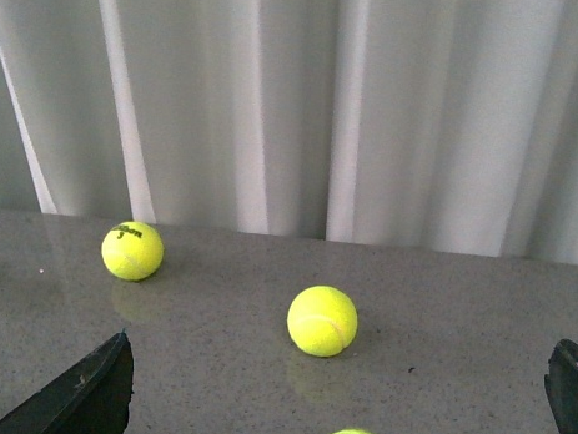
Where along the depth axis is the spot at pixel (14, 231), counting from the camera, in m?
The spot at pixel (14, 231) sits about 0.679 m away.

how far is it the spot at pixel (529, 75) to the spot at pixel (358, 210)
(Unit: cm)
It's about 24.7 cm.

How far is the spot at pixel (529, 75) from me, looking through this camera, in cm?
It's roughly 53.8 cm from the lens.

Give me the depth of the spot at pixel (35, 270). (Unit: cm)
It's about 60.1 cm away.

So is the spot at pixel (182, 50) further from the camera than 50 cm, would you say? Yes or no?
Yes

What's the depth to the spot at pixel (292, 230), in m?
Close to 0.697 m.

